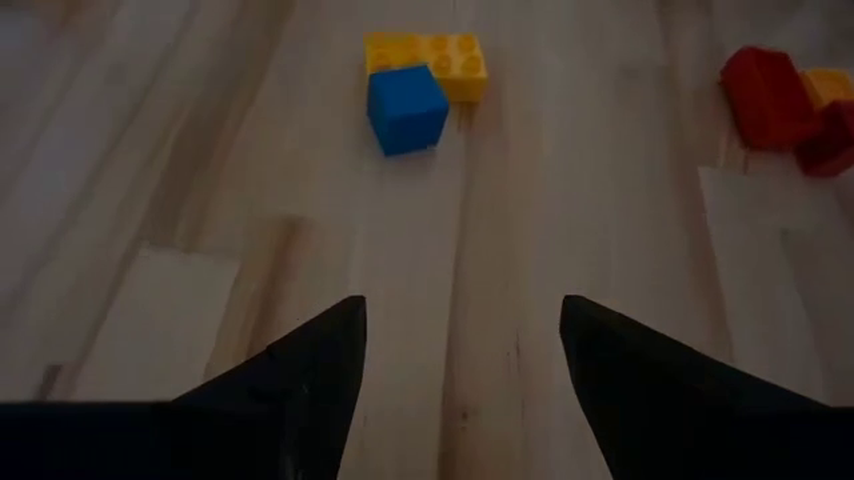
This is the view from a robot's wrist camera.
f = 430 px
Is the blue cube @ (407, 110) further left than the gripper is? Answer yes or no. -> yes
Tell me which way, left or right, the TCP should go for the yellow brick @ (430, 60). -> left
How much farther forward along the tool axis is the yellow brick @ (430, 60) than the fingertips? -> roughly 0.149 meters
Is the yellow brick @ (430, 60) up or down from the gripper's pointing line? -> up
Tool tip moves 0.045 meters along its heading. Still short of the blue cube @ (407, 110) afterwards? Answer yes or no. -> yes
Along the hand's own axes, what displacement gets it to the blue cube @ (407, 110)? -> 0.021 meters left, then 0.046 meters up, then 0.110 meters forward
